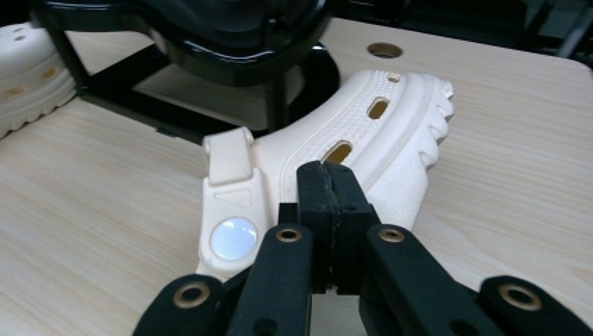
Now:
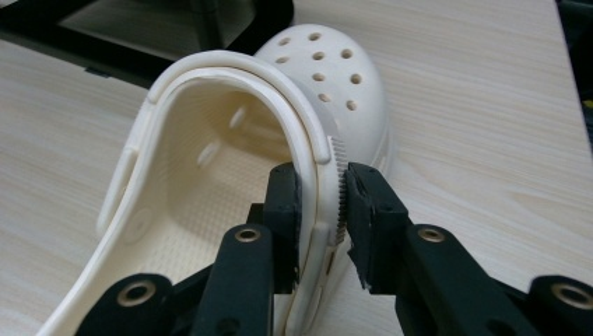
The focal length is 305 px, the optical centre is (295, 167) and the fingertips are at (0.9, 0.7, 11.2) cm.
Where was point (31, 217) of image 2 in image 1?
[110, 269]
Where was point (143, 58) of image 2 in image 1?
[207, 121]
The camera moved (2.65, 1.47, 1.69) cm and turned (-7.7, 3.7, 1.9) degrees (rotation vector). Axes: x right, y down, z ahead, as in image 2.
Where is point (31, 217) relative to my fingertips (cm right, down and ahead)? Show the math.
Match in image 1: (110, 269)
Lens distortion: small
Without the rotation = (110, 269) rotated by (7.7, -3.7, -1.9) degrees = (92, 235)
Disparity in x = 92 - 31 = 61 px
Pixels from centre = 92 - 295 = -203 px
Depth = (focal length × move right - pixels from centre × move ahead) / disparity = (305 × 2.65 - (-203) × 1.69) / 61 = (808.25 - (-343.07)) / 61 = 1151.32 / 61 = 18.9 cm
Right of the camera ≈ -16.6 cm
Down from the camera ≈ 3.1 cm
From the fingertips = (right, down, depth) - fingertips = (-16.6, 3.1, 18.9) - (0.9, 0.7, 11.2) = (-17.5, 2.4, 7.7) cm
Would closing now pinch that exact spot? no
